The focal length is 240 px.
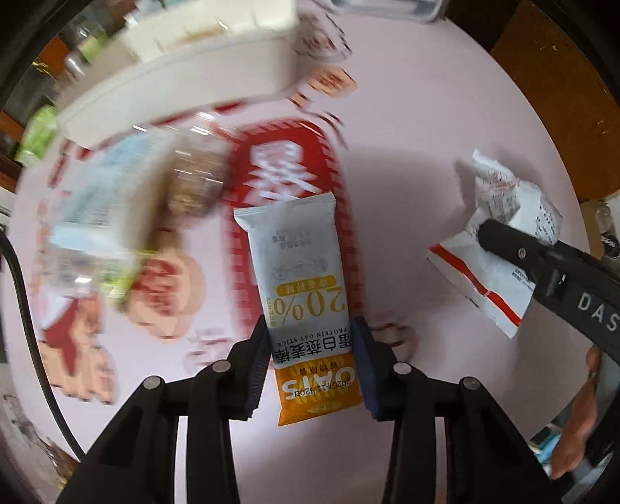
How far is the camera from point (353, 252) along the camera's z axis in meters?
0.18

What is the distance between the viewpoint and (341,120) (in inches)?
7.96

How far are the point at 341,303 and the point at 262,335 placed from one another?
0.135ft

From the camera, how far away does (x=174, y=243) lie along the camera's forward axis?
7.12 inches

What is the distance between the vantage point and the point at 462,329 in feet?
0.56

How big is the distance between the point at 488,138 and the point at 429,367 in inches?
10.95

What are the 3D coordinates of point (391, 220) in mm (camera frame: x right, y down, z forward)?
(68, -35, 185)

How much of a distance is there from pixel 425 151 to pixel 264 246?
19.2 centimetres

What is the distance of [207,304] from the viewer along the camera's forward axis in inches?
6.81

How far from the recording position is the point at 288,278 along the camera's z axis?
113 mm

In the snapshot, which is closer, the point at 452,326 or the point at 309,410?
the point at 309,410

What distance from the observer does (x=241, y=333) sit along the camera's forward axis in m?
0.17

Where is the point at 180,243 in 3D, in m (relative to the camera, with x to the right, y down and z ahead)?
(-0.108, -0.017, 0.181)

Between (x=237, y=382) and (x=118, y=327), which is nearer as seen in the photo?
(x=237, y=382)

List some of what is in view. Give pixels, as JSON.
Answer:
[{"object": "smooth plastic-film oat bar wrapper", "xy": [306, 279]}]

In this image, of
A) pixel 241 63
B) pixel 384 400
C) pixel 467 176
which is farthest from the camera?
pixel 467 176

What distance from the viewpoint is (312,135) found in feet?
0.65

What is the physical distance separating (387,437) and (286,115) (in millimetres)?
310
